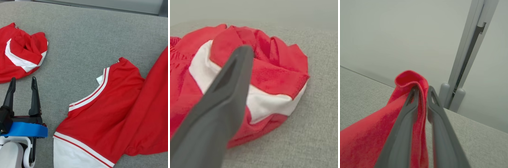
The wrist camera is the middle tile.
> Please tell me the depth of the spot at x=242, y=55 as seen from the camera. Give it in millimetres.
Approximately 99mm.
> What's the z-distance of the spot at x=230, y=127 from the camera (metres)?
Estimated at 0.087m.
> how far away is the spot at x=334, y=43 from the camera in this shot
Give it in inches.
13.9in from the camera.
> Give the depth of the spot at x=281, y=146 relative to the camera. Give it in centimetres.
Roughly 22.9cm from the viewpoint.
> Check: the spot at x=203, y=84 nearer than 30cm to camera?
yes
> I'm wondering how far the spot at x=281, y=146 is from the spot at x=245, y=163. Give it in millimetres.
It's about 30mm.
